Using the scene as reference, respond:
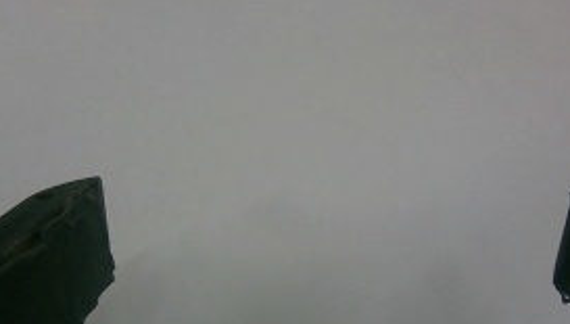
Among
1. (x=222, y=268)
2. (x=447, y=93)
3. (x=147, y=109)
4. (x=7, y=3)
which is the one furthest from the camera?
(x=7, y=3)

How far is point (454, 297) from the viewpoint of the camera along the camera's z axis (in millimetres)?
146

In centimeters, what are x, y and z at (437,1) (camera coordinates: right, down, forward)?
(10.1, -10.6, 30.1)

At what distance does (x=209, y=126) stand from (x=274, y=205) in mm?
50

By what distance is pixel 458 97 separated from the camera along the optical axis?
0.23 metres

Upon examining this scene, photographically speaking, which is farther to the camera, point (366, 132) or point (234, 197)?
point (366, 132)

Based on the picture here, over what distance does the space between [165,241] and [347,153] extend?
0.08 m

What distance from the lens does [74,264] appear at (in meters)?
0.07

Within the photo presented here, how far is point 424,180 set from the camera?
183mm

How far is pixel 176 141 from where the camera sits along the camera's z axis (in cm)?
18.7

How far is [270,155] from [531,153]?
4.59 inches

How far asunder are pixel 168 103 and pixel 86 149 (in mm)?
41

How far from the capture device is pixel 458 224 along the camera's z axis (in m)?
0.17

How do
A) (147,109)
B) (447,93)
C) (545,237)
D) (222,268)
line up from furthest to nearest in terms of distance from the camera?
(447,93)
(147,109)
(545,237)
(222,268)

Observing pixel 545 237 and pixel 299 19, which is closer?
pixel 545 237

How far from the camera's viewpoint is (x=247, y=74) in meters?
0.22

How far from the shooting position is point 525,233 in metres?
0.17

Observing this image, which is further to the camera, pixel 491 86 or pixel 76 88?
pixel 491 86

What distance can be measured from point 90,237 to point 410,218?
0.399 feet

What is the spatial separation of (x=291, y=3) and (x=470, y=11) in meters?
0.12

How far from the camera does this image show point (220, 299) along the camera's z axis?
0.456 feet

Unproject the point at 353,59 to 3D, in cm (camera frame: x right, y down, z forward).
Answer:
(3.7, -5.4, 24.3)

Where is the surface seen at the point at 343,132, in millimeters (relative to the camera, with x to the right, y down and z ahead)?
(26, -13, 199)
